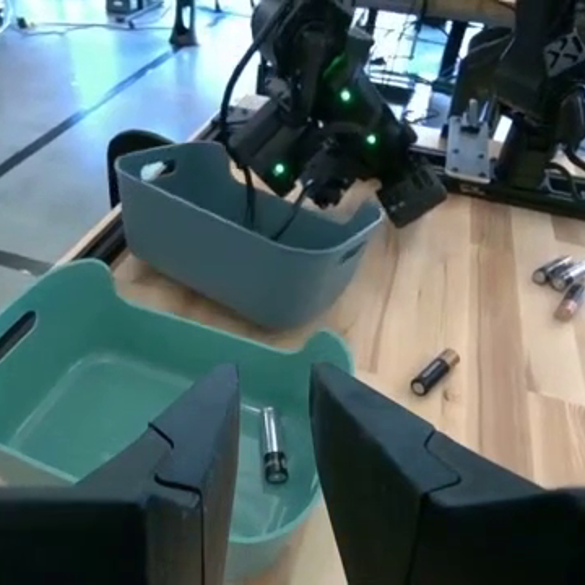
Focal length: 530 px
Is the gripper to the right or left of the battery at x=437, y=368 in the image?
left
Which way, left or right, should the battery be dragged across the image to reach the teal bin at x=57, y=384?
left
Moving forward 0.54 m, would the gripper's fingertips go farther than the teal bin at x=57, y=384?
yes
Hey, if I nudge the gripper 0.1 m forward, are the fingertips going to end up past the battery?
no
